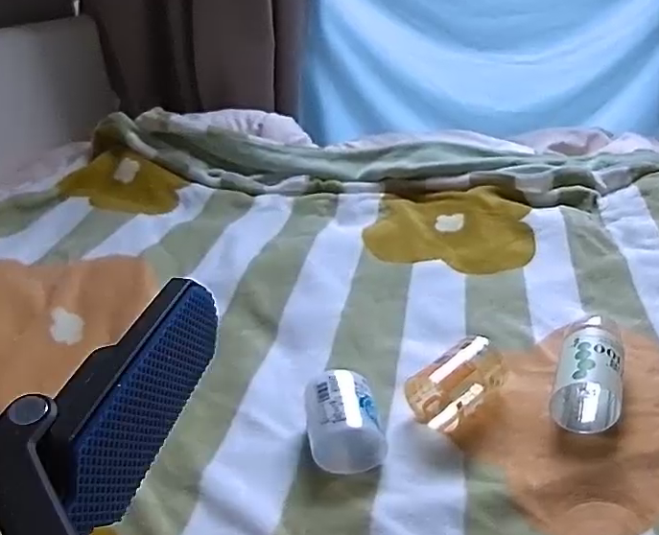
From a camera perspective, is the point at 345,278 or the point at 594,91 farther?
the point at 594,91

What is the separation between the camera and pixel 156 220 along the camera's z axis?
84.6 centimetres

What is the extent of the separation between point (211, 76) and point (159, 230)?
0.529 metres

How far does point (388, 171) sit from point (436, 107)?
0.475 meters

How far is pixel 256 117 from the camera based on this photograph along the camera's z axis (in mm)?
1073

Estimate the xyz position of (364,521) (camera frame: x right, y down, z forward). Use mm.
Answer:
(16, 192, 416)

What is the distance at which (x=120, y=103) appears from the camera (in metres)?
1.304

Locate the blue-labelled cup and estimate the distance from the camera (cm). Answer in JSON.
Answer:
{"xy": [344, 419], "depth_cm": 46.0}

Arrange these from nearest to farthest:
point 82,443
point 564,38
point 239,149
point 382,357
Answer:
point 82,443
point 382,357
point 239,149
point 564,38

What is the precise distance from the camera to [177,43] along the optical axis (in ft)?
3.976

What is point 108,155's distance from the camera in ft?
3.185

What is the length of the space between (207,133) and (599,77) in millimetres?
897

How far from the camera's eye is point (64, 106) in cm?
112.7

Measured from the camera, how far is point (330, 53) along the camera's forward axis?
1.347 m

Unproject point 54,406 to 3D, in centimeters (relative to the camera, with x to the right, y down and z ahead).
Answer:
(-4.5, 2.4, 8.7)

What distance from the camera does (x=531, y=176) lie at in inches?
33.87

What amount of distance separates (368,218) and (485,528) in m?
0.544

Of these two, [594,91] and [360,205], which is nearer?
[360,205]
